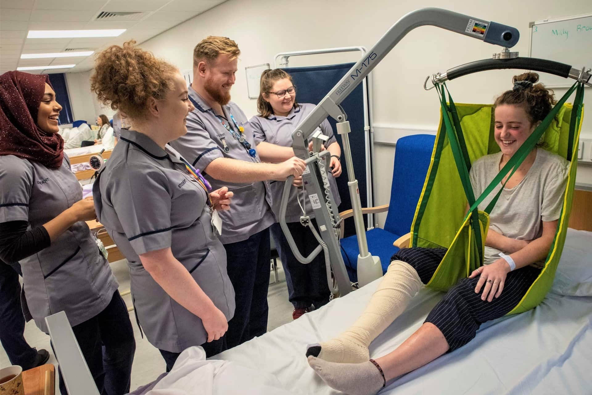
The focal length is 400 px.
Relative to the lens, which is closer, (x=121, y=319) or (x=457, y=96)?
(x=121, y=319)

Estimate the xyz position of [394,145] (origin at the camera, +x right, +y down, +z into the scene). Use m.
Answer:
(0.74, -0.39, 3.00)

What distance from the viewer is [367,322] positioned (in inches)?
53.4

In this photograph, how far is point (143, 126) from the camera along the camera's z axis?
113 centimetres

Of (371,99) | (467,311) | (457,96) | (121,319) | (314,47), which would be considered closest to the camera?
(467,311)

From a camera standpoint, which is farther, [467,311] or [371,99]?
[371,99]

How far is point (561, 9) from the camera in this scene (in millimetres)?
1892

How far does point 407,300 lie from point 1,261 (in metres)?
2.03

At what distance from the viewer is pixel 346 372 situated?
1.12 metres

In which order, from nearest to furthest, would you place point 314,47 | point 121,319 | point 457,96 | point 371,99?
point 121,319, point 457,96, point 371,99, point 314,47

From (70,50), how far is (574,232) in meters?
8.43

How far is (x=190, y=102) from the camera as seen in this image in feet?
4.29

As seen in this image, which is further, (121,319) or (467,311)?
(121,319)

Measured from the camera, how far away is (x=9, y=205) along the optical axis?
49.1 inches

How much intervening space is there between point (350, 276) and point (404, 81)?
4.58 feet

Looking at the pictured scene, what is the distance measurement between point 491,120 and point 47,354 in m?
2.84

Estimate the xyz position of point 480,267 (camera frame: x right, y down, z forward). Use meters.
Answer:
(0.70, 0.26, 1.53)

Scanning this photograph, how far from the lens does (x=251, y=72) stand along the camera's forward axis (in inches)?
195

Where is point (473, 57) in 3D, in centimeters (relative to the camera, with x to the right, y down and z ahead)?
(104, -82, 235)

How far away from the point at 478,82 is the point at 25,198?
7.59ft

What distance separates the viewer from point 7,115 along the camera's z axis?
1.34m

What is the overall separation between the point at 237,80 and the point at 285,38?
60.7 inches

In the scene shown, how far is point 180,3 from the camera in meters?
4.80
